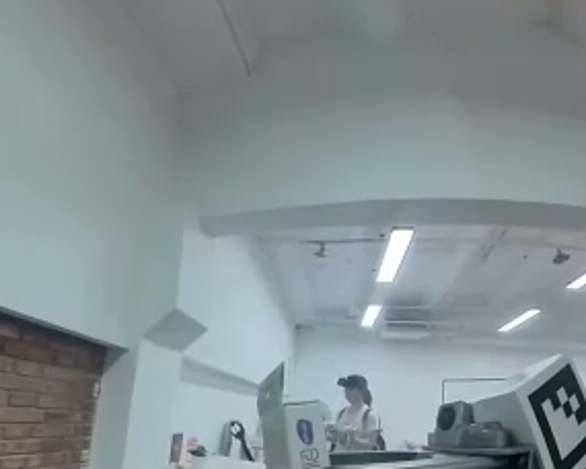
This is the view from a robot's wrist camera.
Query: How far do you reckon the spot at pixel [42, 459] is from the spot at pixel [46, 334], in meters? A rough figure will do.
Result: Approximately 0.51 m.
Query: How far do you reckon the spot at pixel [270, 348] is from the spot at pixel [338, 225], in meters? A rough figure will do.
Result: Approximately 2.66 m.
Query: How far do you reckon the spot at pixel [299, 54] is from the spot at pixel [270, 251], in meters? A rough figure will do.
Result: Approximately 2.24 m.
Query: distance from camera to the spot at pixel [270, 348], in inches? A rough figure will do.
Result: The depth is 151 in.
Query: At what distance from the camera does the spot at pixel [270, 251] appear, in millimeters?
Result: Close to 3813 mm.
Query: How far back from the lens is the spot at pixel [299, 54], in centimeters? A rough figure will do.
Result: I'd say 210 cm.
